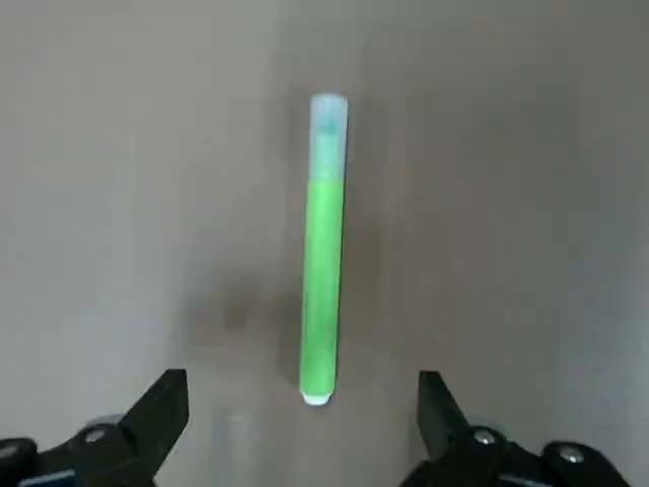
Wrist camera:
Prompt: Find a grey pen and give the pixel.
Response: I can't find the grey pen in this picture.

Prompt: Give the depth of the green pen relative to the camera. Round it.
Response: Roughly 0.17 m.

